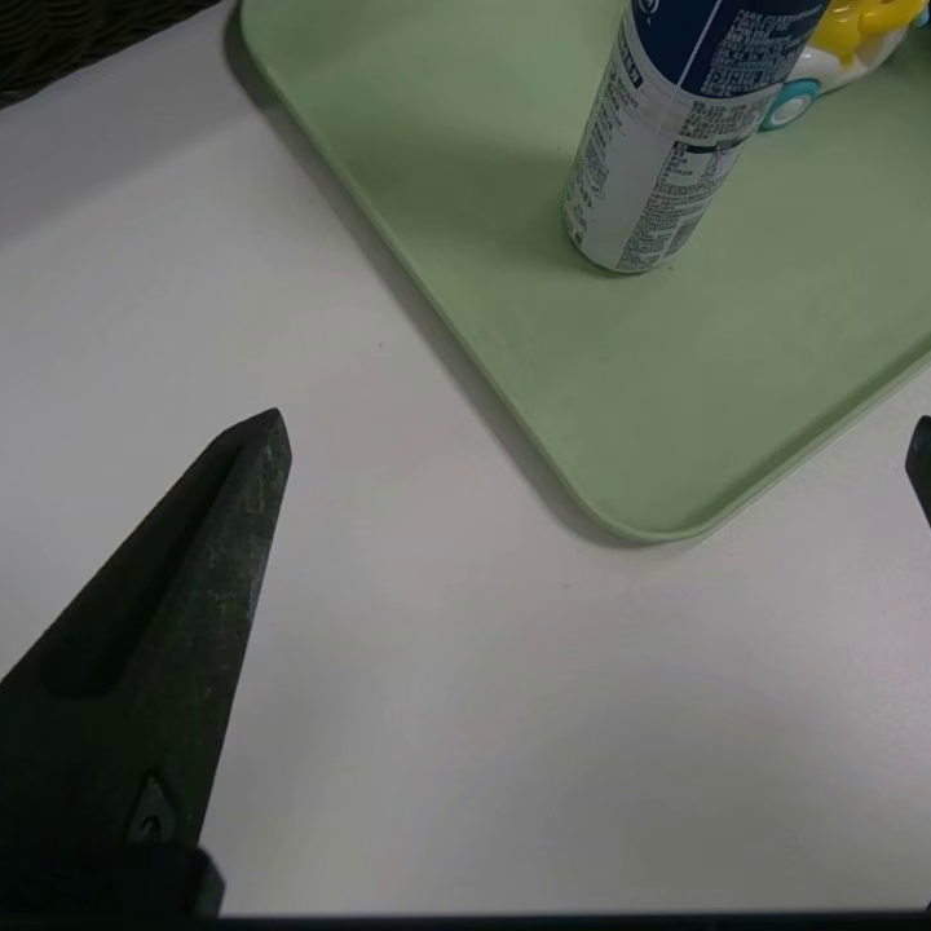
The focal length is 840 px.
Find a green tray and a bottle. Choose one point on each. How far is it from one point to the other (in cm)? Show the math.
Green tray: pixel (683, 373), depth ≈ 30.7 cm
Bottle: pixel (706, 53), depth ≈ 20.6 cm
Difference in the image plane ≈ 6.9 cm
Depth difference = 30.7 - 20.6 = 10.1 cm
Distance = √(difference in the image plane² + depth difference²) = √(6.9² + 10.1²) = 12.2 cm
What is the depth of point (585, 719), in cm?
27.1
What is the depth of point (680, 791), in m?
0.269
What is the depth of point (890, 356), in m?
0.323
